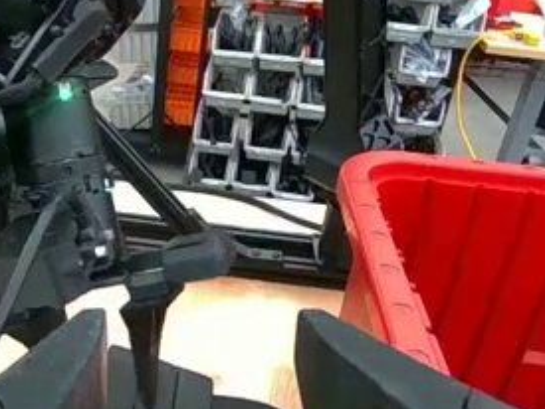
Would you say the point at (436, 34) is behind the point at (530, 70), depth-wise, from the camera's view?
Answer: no
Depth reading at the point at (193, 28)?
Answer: 247.3 centimeters
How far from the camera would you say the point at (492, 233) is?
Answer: 46.5 centimeters
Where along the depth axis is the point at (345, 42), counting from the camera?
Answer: 54.8 centimeters
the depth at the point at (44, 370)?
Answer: 7.5 centimeters
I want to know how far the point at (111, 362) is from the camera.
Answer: 43.0 centimeters
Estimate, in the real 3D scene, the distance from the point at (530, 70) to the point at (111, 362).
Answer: 244.6 centimeters
